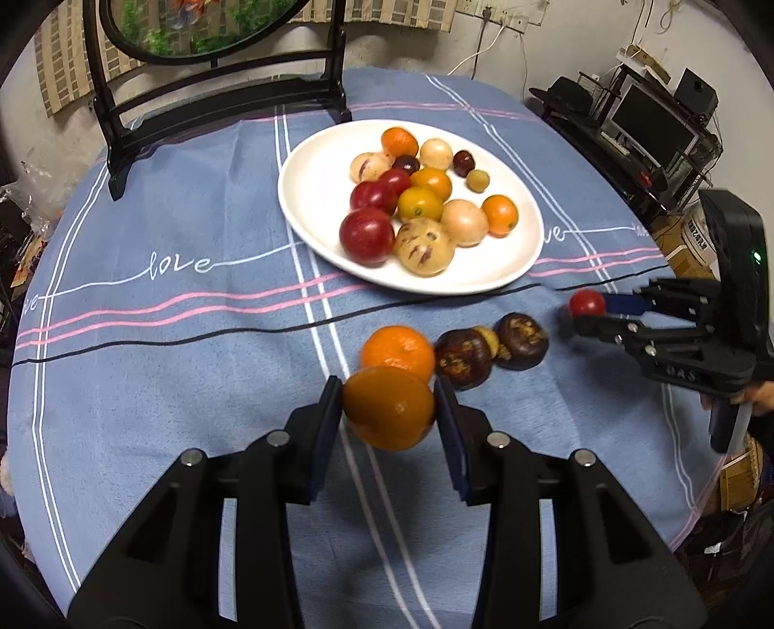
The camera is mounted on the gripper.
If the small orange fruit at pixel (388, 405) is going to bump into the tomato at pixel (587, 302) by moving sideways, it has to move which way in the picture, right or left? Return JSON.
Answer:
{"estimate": "right"}
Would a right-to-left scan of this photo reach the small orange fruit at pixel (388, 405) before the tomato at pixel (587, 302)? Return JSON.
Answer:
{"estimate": "no"}
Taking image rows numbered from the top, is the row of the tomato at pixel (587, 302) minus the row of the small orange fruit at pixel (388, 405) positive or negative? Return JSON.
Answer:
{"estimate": "negative"}
